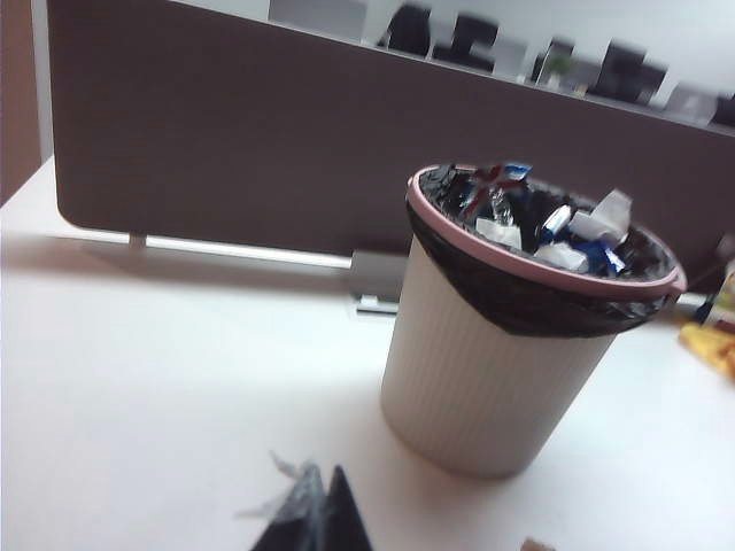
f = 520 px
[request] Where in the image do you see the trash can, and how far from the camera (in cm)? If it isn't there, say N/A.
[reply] (494, 355), 45cm
